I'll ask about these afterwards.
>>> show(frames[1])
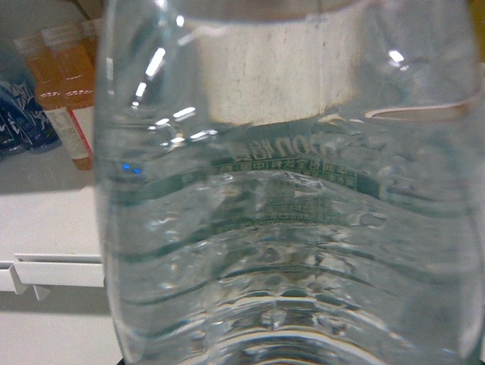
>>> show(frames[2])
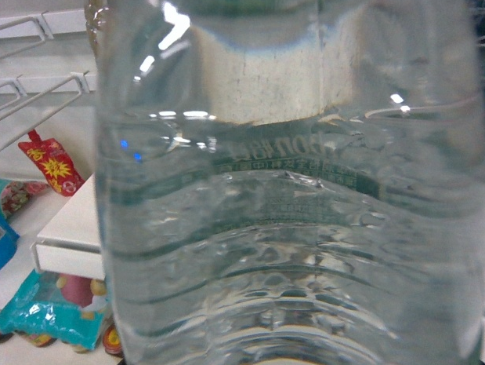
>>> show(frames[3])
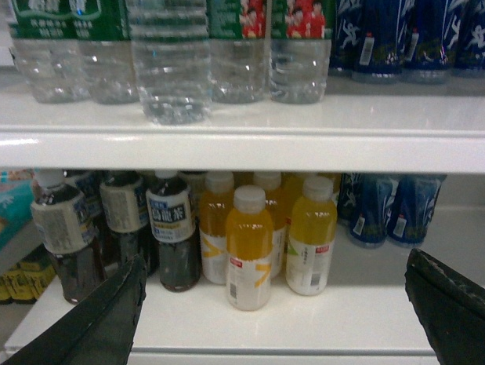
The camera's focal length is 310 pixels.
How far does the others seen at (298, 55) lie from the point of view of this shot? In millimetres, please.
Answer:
315 mm.
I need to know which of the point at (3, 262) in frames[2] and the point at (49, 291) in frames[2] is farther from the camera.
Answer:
The point at (3, 262) in frames[2].
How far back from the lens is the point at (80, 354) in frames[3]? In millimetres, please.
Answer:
66 mm.
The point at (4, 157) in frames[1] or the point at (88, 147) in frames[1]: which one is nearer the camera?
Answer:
The point at (88, 147) in frames[1].
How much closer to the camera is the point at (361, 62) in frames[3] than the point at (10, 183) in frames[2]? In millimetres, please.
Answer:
292 mm.
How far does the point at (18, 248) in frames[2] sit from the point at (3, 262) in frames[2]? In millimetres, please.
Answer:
37 mm.
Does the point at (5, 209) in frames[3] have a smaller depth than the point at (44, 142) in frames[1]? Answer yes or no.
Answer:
Yes.
